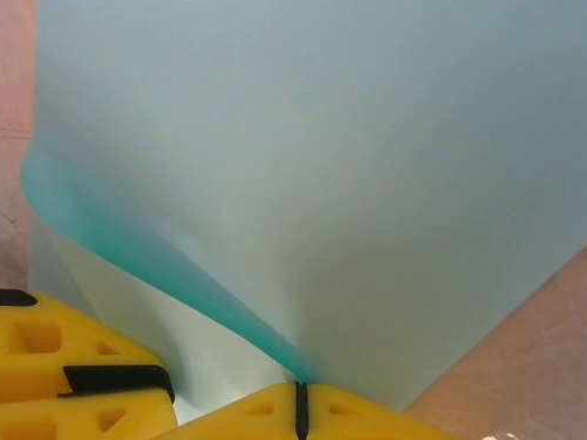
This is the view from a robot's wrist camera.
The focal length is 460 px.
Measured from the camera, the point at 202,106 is 7.6 cm away.
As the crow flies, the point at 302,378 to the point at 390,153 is 5.2 cm.
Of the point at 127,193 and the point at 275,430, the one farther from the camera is the point at 127,193.
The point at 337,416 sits 7.4 cm from the camera.
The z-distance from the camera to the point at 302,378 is 9.4 cm.
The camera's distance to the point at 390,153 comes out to 6.5 cm.
